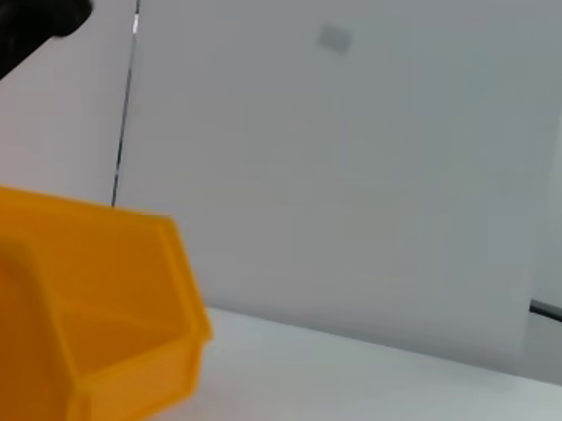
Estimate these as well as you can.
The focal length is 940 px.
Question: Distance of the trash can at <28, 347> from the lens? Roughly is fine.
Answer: 42 centimeters.

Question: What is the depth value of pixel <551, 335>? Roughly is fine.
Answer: 234 centimeters.

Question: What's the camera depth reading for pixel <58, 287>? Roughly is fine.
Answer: 56 centimeters.

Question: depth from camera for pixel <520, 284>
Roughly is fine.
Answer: 81 centimeters.

